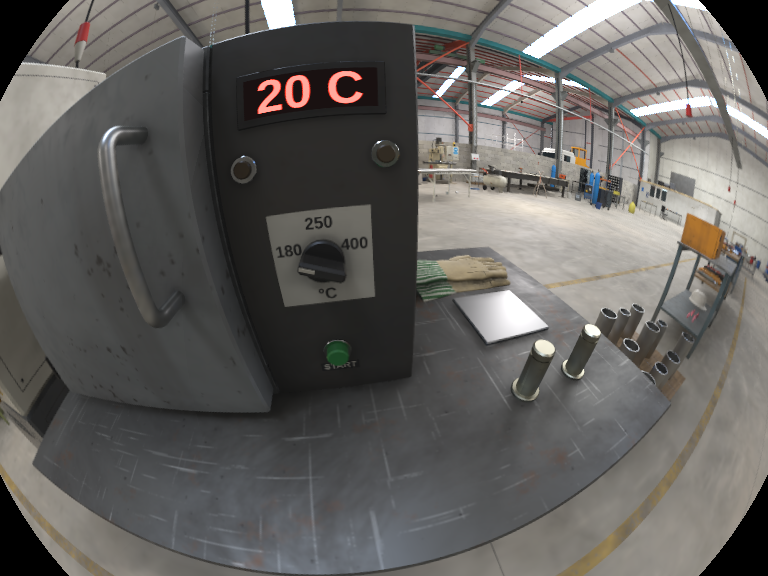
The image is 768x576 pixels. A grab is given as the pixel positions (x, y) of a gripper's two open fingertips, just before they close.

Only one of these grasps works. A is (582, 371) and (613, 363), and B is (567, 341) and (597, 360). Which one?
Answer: B

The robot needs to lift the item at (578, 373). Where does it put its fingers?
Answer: [[570, 333], [598, 363]]

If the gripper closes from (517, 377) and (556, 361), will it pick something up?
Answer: Yes

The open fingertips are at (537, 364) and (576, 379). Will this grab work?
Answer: No

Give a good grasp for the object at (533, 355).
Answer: [[516, 361], [554, 377]]

